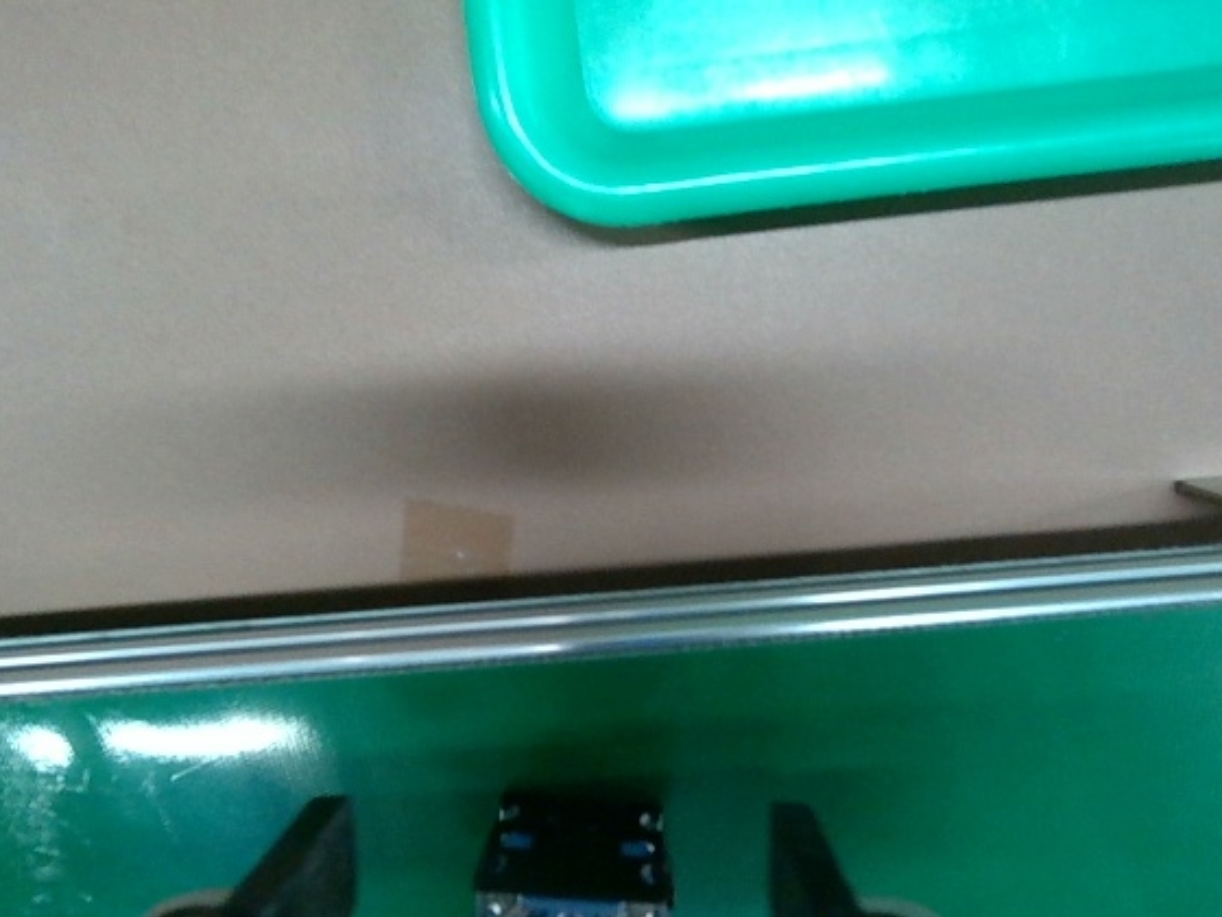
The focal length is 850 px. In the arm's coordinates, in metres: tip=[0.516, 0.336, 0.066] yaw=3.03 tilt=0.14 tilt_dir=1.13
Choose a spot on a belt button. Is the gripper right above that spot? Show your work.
Belt button: pixel (570, 907)
Going straight down, the gripper lands at: (567, 835)
Gap right in the image ≈ 0.002 m
Gap up in the image ≈ -0.008 m
Image right, in the arm's axes = (cos(yaw), sin(yaw)) = (cos(3.03), sin(3.03)) = (-0.994, 0.111)
Image up, in the arm's axes = (-sin(yaw), cos(yaw)) = (-0.111, -0.994)
Move = gap right × image right + gap up × image up = 0.002 × (-0.994, 0.111) + (-0.008) × (-0.111, -0.994) = (-0.001, 0.008) m
Target = tip + move = (0.516, 0.336) + (-0.001, 0.008) = (0.515, 0.344) m
Length of the move = √((-0.001)² + 0.008²) = 0.008 m
Lined up (within 0.02 m)? 0.008 < 0.02, so yes
